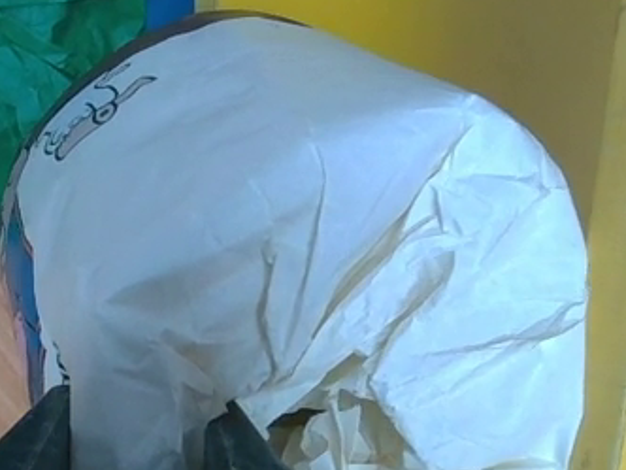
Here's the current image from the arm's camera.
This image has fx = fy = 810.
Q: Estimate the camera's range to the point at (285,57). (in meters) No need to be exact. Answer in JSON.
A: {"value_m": 0.16}
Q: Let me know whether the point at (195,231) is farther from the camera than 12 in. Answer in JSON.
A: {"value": false}
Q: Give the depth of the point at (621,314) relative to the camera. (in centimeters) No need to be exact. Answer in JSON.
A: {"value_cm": 15}
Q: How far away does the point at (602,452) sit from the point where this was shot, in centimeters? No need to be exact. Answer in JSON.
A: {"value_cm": 15}
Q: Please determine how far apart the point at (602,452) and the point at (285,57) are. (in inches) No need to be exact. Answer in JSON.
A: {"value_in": 4}
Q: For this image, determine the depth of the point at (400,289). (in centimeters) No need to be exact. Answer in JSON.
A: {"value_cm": 14}
